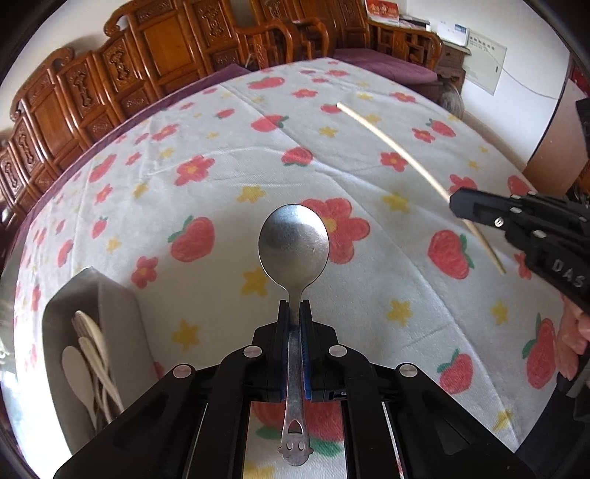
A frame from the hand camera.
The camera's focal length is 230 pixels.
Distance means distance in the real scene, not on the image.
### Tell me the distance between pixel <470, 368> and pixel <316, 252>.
0.158 metres

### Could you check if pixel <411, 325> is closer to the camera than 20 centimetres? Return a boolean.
true

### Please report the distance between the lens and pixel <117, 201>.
0.247 metres

